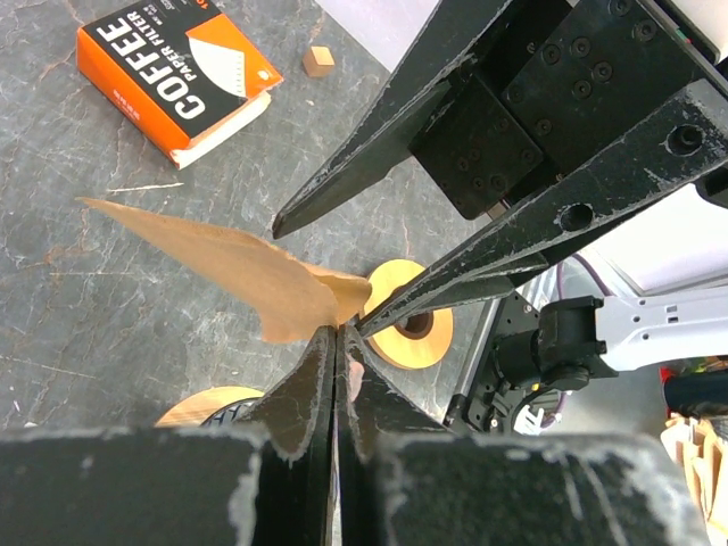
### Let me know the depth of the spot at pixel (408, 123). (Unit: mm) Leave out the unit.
170

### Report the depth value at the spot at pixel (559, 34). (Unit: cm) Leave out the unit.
15.3

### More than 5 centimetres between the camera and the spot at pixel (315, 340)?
yes

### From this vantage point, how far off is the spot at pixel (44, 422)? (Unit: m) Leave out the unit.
0.348

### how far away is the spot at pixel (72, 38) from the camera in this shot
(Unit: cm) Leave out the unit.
44.9

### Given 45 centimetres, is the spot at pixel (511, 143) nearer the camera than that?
yes

